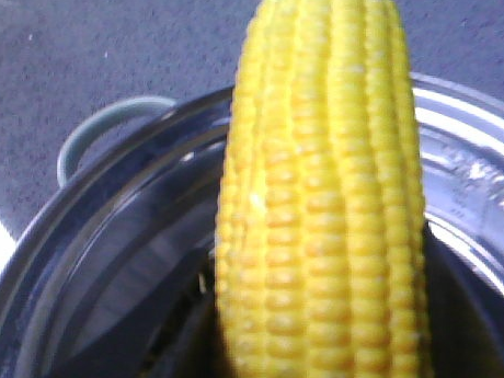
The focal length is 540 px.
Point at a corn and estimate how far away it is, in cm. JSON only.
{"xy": [321, 263], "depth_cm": 8.5}
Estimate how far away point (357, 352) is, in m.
0.081
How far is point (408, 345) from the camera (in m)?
0.076
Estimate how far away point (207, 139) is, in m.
0.252
